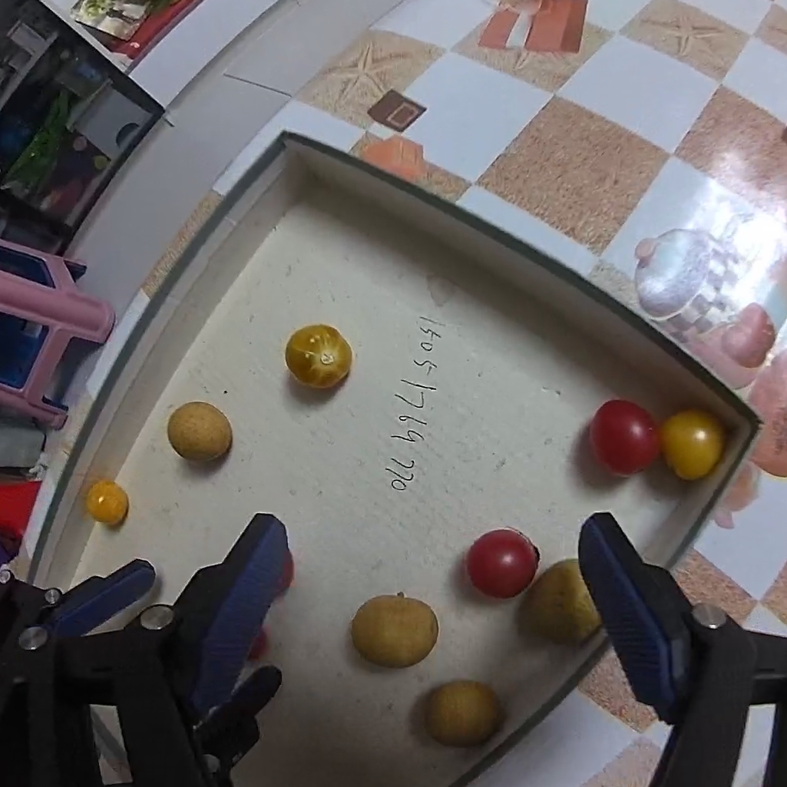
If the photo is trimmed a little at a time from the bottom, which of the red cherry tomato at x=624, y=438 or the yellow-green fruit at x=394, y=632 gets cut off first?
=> the yellow-green fruit
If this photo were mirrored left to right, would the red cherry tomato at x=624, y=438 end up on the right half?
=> no
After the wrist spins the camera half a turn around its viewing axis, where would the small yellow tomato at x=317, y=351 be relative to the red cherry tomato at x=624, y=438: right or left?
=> right
